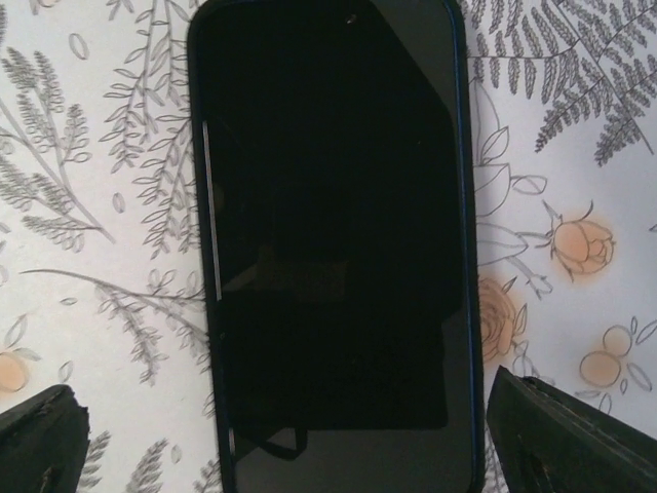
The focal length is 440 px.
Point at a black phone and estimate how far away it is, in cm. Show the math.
Position in the image: (329, 77)
Edge pixels: (203, 253), (473, 238)
Span in pixels = √((473 - 203)² + (253 - 238)²) = 270 px
Real span ≈ 7.7 cm
Depth = focal length × real span / span in pixels = 440 × 7.7 / 270 = 12.5 cm
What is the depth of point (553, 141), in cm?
13.1
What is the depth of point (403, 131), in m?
0.122
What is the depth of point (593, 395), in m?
0.136
